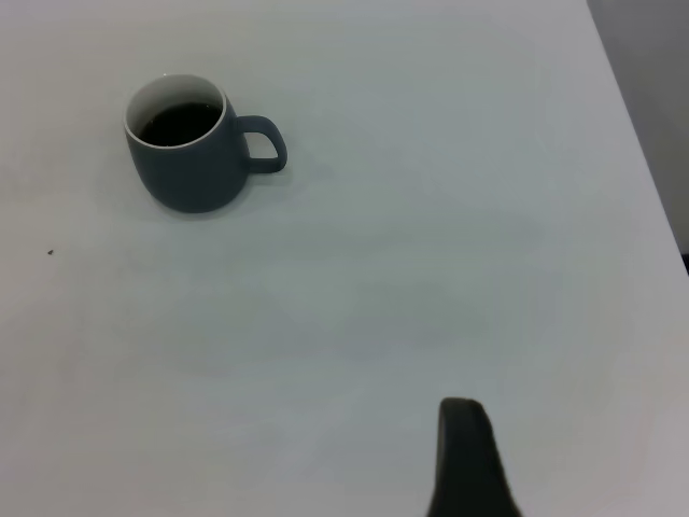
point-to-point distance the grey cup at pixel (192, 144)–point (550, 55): 385 mm.
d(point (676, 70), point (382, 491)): 715 mm.
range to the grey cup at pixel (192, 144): 518 mm.
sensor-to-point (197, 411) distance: 489 mm.
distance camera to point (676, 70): 869 mm.
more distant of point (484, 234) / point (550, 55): Point (550, 55).
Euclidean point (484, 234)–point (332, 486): 247 mm.
